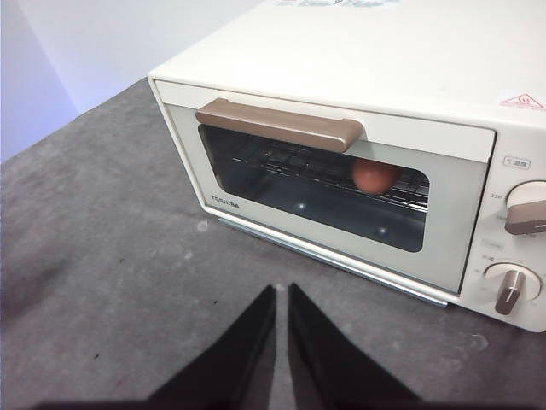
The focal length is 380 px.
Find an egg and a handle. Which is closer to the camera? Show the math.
Egg: pixel (374, 177), depth ≈ 33.2 cm
Handle: pixel (327, 134), depth ≈ 25.3 cm
Depths: 25.3 < 33.2
Closer to the camera: handle
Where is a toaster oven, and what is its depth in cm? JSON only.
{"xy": [304, 94], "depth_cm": 27.5}
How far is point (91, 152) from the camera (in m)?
0.672
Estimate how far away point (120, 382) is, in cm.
35.1
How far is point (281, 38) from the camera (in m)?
0.362
